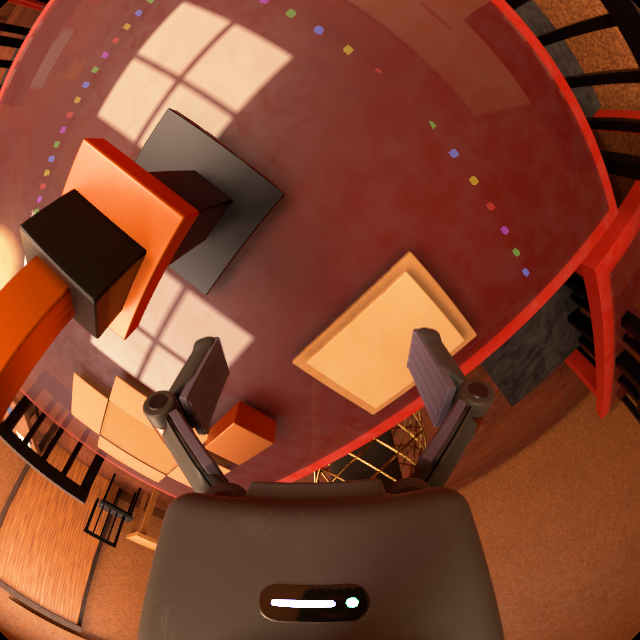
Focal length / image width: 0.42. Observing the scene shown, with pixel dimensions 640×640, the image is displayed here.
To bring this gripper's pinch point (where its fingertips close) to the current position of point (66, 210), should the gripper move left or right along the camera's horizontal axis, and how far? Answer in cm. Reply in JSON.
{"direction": "left", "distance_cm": 13.5}

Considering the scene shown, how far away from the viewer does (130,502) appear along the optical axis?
245.6 cm

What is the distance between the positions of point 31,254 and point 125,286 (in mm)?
63

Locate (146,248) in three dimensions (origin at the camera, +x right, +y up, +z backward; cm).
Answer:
(-9.2, 3.8, -12.0)

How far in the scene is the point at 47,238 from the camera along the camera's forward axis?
3.13 inches

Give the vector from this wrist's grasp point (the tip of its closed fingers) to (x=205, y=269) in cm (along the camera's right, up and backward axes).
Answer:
(-13.7, 7.7, -16.6)

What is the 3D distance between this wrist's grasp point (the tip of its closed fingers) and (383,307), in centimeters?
20.9

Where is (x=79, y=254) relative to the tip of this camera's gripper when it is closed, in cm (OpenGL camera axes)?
(-11.5, 4.8, 4.4)

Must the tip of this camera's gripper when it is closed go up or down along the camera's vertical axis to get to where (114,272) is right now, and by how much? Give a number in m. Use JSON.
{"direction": "up", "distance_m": 0.039}

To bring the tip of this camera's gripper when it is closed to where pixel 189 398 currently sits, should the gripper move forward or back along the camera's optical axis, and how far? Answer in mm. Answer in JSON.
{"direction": "back", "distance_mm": 42}

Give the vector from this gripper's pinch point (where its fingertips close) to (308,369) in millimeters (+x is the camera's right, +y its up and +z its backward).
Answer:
(-15, -55, -250)

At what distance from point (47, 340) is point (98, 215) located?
0.072m

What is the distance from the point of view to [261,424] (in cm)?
42.4

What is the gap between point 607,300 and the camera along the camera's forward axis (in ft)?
1.152

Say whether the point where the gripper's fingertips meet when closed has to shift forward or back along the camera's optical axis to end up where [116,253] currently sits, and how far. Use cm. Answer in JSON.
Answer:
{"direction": "back", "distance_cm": 2.9}

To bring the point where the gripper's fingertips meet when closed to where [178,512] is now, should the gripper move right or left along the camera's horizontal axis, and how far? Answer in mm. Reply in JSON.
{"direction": "left", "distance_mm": 29}

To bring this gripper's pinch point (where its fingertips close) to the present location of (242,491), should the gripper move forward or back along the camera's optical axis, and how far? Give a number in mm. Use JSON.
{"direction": "back", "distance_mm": 76}

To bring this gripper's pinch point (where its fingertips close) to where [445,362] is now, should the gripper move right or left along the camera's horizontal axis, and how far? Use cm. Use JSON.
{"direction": "right", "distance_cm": 5.4}

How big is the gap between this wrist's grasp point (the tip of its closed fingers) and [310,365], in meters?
0.239

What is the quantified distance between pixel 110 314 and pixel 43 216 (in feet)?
0.230
